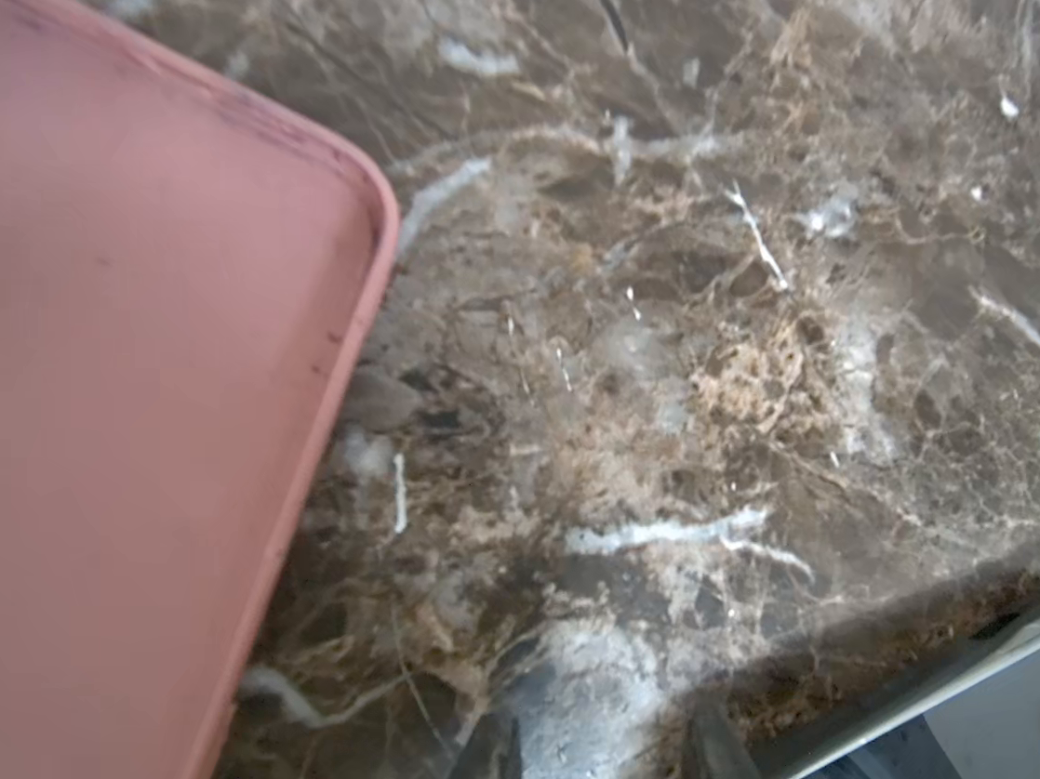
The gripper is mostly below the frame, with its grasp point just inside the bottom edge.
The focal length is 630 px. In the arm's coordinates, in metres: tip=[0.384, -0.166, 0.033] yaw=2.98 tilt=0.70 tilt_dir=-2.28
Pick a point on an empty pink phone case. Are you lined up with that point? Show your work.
Empty pink phone case: pixel (3, 413)
Going straight down, the gripper lands at: (540, 699)
Error right in the picture ≈ -0.081 m
Error up in the picture ≈ 0.048 m
Picture right, in the arm's axes = (cos(yaw), sin(yaw)) = (cos(2.98), sin(2.98)) = (-0.987, 0.161)
Picture up, in the arm's axes = (-sin(yaw), cos(yaw)) = (-0.161, -0.987)
Move = error right × picture right + error up × picture up = -0.081 × (-0.987, 0.161) + 0.048 × (-0.161, -0.987) = (0.072, -0.060) m
New position = tip + move = (0.384, -0.166) + (0.072, -0.060) = (0.456, -0.226) m
Length of the move = √(0.072² + (-0.060)²) = 0.094 m
Lined up (within 0.02 m)? 0.094 ≥ 0.02, so no
